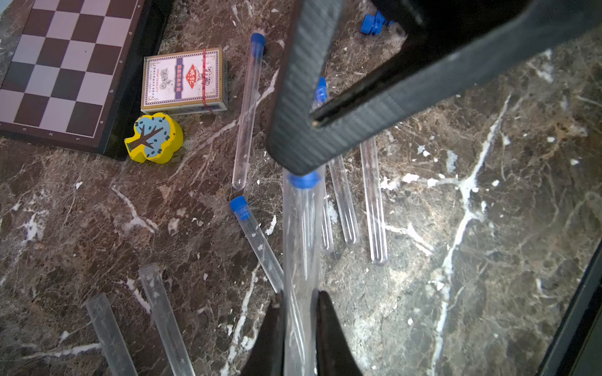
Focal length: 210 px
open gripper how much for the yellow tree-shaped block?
51 mm
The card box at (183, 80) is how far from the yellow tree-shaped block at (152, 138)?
65 mm
